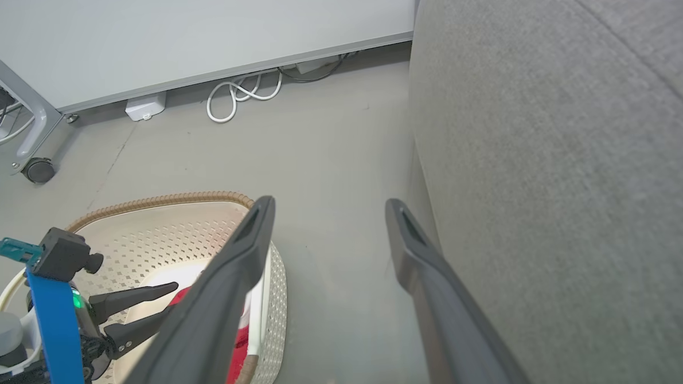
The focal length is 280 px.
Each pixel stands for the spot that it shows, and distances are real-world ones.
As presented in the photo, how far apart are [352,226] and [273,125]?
0.317 meters

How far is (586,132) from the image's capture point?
10.7 cm

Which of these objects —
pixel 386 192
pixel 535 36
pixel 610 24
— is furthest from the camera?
pixel 386 192

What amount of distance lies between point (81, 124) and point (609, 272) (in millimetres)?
1105

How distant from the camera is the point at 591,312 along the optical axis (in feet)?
0.320

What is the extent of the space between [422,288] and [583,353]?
0.077 metres

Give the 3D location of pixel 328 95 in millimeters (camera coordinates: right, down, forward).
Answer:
(-33, -227, 657)

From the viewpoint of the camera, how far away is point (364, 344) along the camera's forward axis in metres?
0.362

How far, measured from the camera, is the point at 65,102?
2.211 ft

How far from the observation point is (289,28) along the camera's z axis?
1.913 feet

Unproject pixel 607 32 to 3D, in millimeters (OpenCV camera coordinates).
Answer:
(105, -63, 108)

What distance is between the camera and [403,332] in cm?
36.3

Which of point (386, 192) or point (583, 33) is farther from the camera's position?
point (386, 192)

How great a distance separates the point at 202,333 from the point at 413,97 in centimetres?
35.8

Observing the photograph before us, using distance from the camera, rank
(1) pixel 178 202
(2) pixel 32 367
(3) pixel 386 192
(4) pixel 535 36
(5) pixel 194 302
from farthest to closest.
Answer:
(3) pixel 386 192, (1) pixel 178 202, (2) pixel 32 367, (4) pixel 535 36, (5) pixel 194 302

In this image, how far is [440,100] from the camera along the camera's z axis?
9.62 inches

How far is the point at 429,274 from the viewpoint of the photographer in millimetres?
76

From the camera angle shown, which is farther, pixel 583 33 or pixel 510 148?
pixel 510 148

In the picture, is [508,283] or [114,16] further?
[114,16]

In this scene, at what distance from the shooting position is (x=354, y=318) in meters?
0.382

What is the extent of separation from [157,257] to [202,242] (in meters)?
0.081

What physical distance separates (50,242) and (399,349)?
37.2 centimetres

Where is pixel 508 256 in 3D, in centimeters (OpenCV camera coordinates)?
(8.6, 3.3, 14.5)
